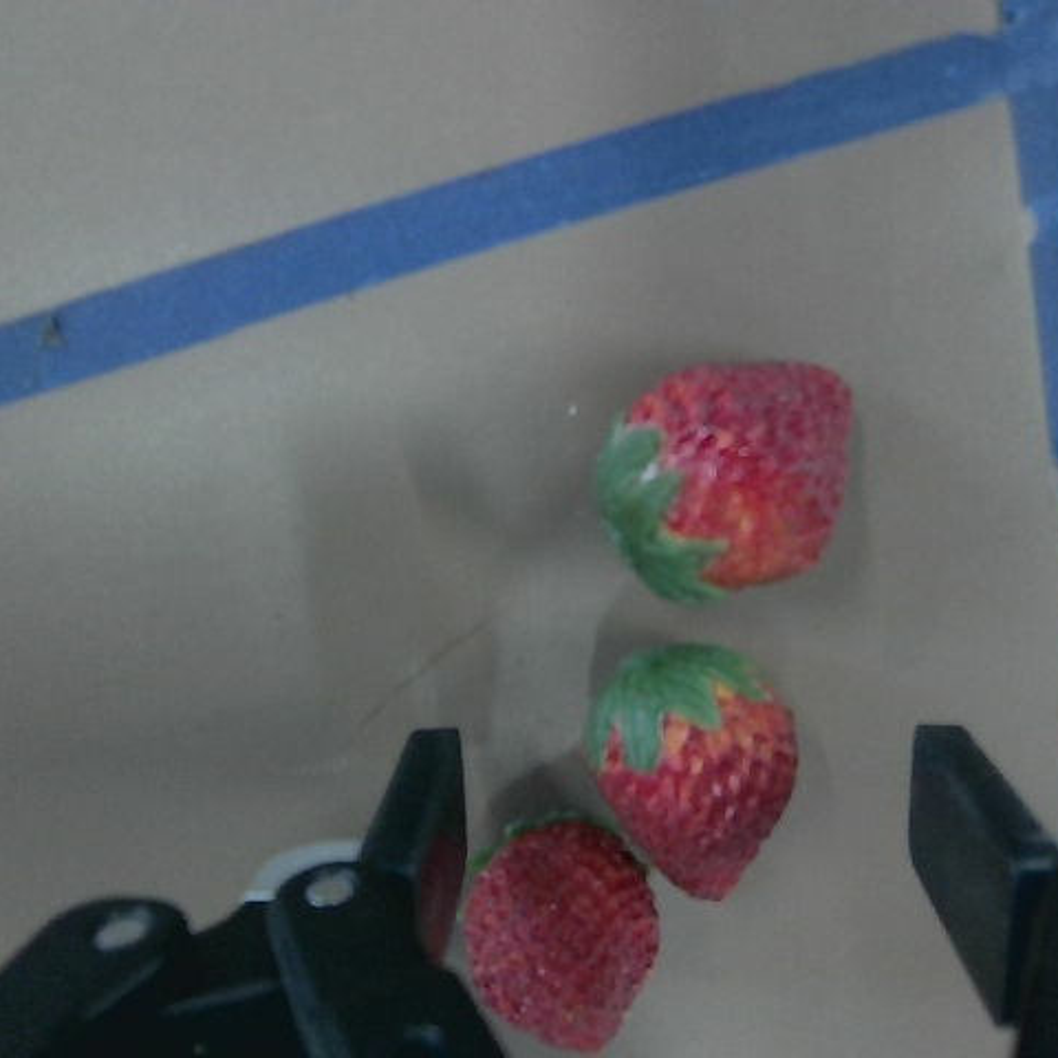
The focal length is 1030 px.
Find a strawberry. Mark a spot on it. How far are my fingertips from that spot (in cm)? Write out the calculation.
Where the fingertips would meet: at (688, 776), depth ≈ 15.9 cm
Strawberry: at (693, 743), depth ≈ 14.1 cm
Ahead = object depth - fingertip depth = 14.1 - 15.9 = -1.8 cm
Right of the fingertips ≈ -0.1 cm
Down from the fingertips ≈ -0.9 cm
Distance = √(ahead² + right² + down²) = √((-1.8)² + (-0.1)² + (-0.9)²) = 2.0 cm
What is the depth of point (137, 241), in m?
0.13
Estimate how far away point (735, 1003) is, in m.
0.19
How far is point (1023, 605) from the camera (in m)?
0.17
